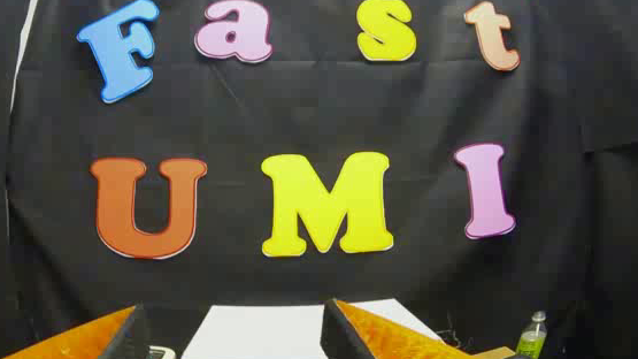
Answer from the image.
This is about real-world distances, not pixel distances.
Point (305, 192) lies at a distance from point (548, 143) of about 77.3 centimeters.
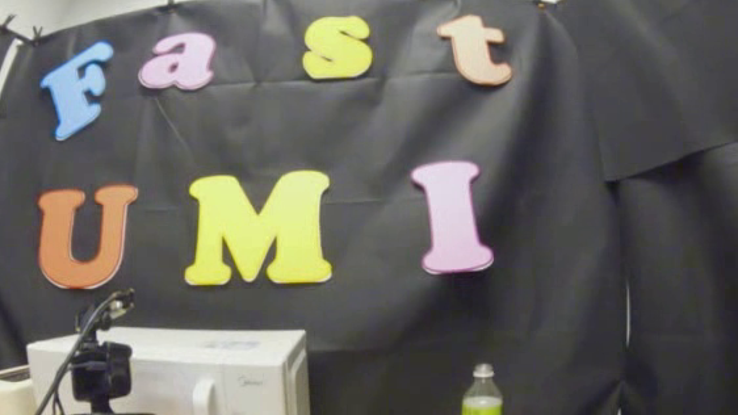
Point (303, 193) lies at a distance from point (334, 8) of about 68.1 centimeters.
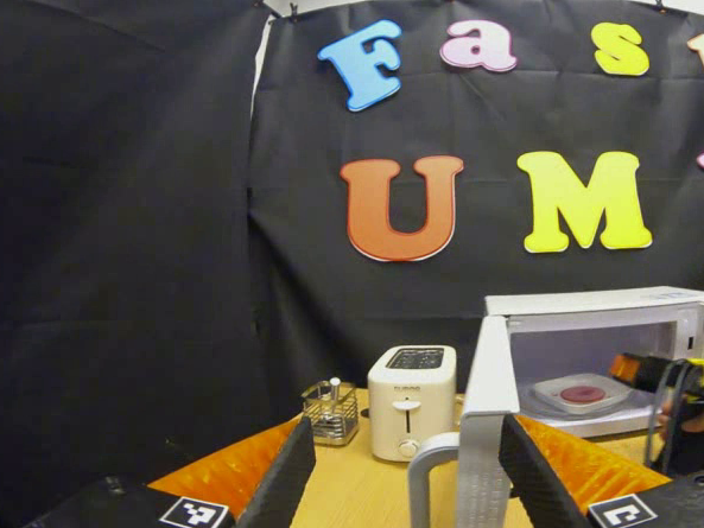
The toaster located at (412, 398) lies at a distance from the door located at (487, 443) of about 31.3 centimeters.
